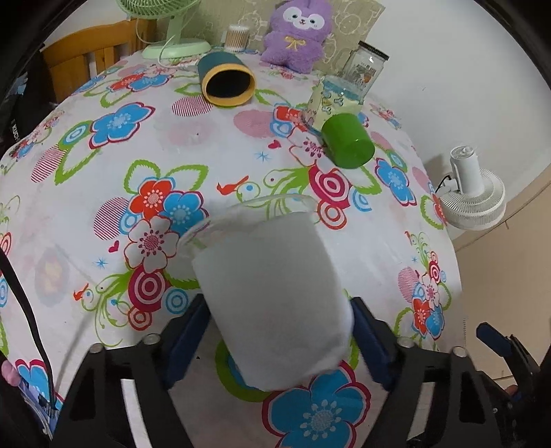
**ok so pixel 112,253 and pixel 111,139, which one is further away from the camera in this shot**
pixel 111,139

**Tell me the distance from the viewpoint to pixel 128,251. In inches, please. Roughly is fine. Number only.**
5

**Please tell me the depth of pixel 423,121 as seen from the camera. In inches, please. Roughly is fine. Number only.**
19

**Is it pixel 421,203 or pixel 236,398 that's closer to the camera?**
pixel 236,398

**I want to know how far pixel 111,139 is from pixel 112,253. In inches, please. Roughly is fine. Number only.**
5

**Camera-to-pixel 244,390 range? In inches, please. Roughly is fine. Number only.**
4

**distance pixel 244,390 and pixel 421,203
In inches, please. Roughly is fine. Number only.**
13

